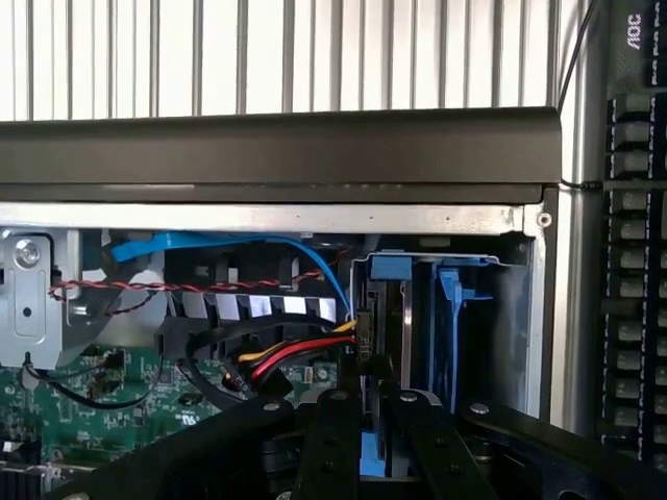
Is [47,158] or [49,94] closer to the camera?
[47,158]

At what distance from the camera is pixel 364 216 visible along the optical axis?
0.156 metres

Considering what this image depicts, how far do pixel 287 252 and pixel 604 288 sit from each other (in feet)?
0.739

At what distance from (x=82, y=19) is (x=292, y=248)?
0.323m

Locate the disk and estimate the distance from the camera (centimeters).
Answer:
(396, 314), 17.5 centimeters

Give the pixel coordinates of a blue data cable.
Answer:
(202, 241)

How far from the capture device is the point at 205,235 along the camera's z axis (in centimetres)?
18.0

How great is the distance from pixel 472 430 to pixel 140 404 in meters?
0.326

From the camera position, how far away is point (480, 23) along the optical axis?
0.316 m

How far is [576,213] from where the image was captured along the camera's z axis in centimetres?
30.6

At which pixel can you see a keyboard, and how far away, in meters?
(636, 261), 0.266 meters

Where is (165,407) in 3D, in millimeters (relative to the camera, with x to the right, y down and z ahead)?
(-140, 128, 339)

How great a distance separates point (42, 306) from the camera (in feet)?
0.849

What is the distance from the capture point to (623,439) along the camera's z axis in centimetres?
27.6

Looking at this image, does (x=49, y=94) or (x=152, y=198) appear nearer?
(x=152, y=198)

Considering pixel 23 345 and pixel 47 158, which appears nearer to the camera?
pixel 47 158

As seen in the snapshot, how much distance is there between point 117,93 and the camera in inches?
14.31

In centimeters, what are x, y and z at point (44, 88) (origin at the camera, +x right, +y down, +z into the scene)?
(-26.7, -15.4, 37.4)

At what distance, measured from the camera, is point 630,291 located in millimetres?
269

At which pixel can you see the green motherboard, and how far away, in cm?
[95, 418], 35.0 cm

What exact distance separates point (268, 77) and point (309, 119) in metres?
0.210
